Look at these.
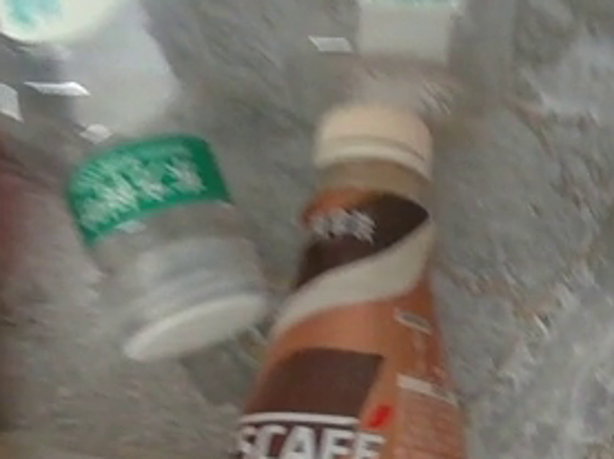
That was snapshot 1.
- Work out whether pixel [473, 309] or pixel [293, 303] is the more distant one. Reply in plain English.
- Pixel [473, 309].
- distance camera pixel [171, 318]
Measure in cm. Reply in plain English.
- That's 21.2 cm.
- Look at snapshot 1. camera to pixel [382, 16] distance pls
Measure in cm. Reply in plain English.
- 21.4 cm or so.
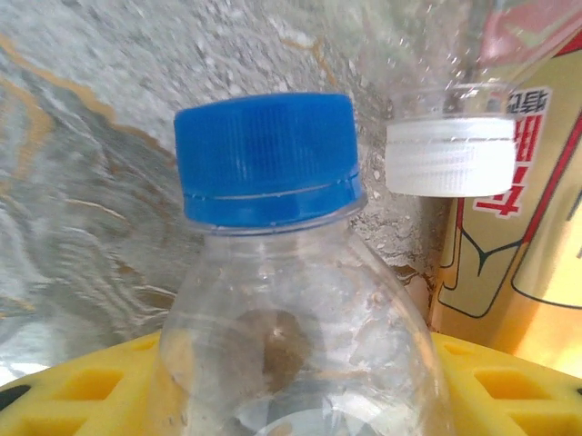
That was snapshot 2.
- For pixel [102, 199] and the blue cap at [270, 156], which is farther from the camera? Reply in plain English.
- Pixel [102, 199] is deeper.
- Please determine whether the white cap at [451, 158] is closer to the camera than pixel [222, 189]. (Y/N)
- N
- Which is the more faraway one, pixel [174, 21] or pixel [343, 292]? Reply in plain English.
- Pixel [174, 21], I'd say.
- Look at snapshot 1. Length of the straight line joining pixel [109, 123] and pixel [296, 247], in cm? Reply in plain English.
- That's roughly 6.6 cm.
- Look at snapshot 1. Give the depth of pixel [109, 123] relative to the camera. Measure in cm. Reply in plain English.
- 22.2 cm or so.
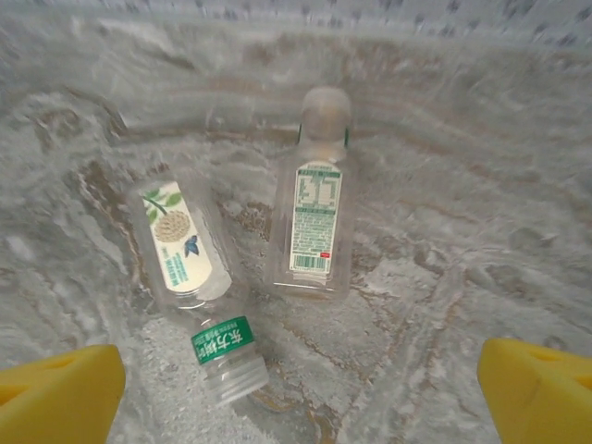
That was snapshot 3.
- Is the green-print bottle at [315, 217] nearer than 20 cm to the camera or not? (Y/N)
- N
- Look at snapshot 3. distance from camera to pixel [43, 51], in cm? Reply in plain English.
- Pixel [43, 51] sits about 37.4 cm away.
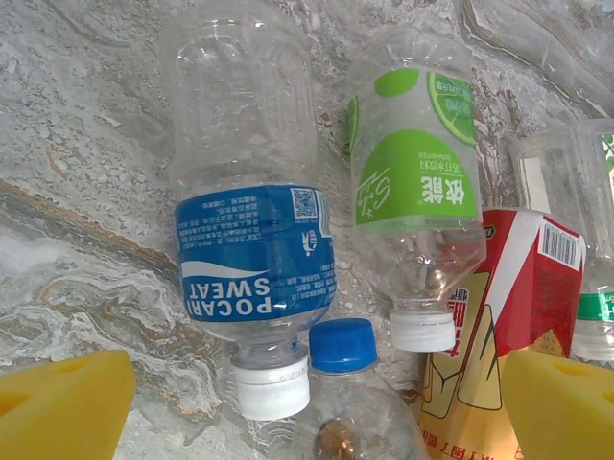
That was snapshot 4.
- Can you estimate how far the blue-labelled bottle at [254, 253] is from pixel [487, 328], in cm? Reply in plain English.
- It comes to 12.9 cm.
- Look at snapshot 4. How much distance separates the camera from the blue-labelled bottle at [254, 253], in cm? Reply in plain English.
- I'd estimate 13.1 cm.
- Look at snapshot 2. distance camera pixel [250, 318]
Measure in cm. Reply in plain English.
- Estimated at 6.4 cm.
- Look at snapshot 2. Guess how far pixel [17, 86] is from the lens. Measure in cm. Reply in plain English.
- Maybe 7.9 cm.
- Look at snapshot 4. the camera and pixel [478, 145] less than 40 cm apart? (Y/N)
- Y
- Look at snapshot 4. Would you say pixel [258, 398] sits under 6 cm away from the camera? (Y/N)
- N
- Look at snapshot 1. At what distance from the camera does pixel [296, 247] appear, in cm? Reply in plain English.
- 25.9 cm, roughly.
